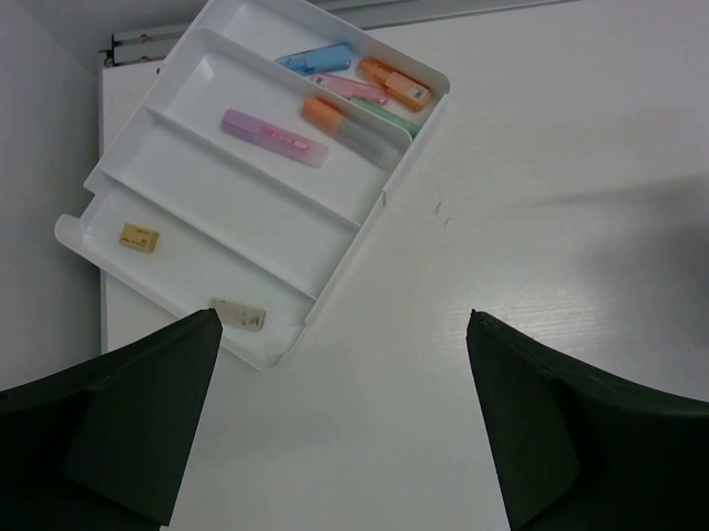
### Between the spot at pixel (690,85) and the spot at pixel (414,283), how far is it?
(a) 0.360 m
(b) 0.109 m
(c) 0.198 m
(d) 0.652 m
(a) 0.360 m

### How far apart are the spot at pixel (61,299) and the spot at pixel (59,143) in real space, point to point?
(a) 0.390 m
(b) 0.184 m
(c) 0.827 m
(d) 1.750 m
(b) 0.184 m

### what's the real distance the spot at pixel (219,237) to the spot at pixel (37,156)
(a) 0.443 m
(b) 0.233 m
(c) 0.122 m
(b) 0.233 m

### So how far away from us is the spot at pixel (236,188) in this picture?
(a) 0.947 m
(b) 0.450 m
(b) 0.450 m

